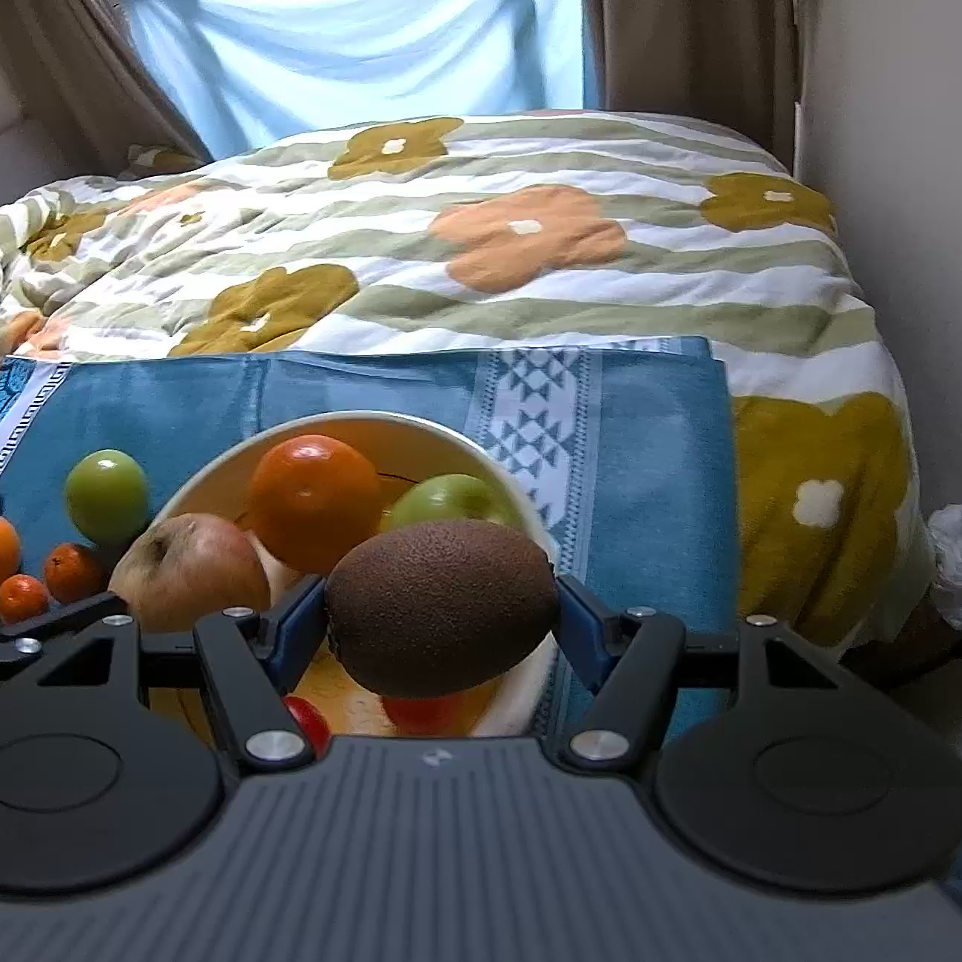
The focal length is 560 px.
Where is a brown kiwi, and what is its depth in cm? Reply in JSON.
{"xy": [442, 603], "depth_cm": 12.1}
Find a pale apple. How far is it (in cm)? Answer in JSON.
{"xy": [191, 570], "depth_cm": 19.6}
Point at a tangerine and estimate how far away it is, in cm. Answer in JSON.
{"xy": [72, 570], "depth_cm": 26.3}
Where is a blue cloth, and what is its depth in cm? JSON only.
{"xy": [642, 473], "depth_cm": 25.7}
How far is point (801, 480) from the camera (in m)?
0.42
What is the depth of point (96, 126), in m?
1.35
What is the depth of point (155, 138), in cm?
143.6
